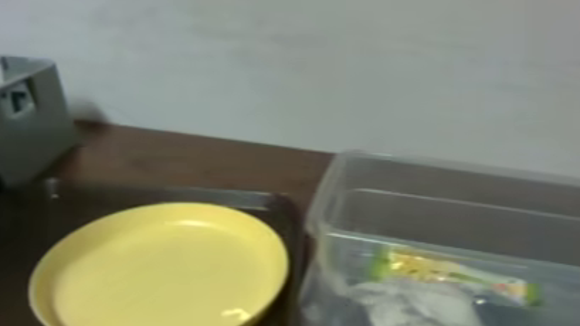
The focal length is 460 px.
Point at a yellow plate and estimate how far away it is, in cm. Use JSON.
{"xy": [162, 278], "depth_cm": 36.8}
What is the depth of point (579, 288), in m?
0.390
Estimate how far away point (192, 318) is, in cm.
33.1
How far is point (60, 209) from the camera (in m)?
0.448
